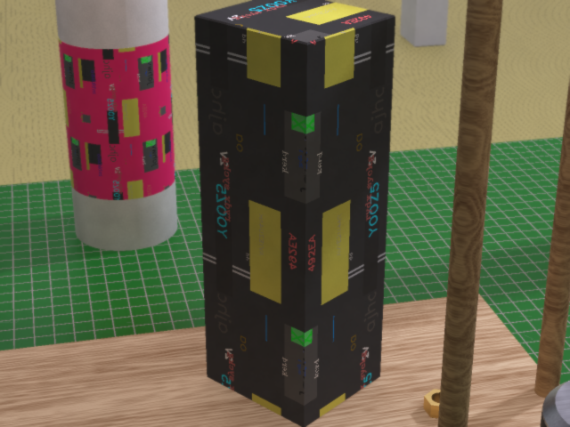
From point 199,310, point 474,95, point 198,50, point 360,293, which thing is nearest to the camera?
point 474,95

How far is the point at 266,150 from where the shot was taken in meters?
0.554

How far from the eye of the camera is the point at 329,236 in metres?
0.571

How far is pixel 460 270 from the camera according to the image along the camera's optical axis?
0.471 m

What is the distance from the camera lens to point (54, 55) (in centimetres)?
346.3

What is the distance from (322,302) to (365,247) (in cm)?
4.0

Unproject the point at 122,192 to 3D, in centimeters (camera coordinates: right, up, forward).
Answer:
(-11.4, 1.5, 78.4)

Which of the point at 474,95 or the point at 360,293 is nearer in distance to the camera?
the point at 474,95

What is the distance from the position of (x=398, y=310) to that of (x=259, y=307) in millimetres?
153

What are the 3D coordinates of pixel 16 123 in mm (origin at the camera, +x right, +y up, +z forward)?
(-702, 236, 2915)

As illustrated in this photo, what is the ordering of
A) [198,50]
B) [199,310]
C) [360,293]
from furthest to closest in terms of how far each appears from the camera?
[199,310], [360,293], [198,50]

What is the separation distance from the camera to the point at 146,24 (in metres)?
0.744

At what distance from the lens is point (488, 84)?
1.433 ft

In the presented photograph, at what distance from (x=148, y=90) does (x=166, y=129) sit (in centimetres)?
3.7

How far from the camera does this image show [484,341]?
0.686 metres

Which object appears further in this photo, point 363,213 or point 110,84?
point 110,84

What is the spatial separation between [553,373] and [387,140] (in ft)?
0.538

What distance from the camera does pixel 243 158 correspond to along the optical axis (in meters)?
0.568

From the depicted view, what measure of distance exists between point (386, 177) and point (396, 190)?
30.8cm

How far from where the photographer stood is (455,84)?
3208mm

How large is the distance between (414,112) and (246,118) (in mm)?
2470

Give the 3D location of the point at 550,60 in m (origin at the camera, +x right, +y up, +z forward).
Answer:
(0.813, 0.467, 3.412)

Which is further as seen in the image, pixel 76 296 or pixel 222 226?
pixel 76 296
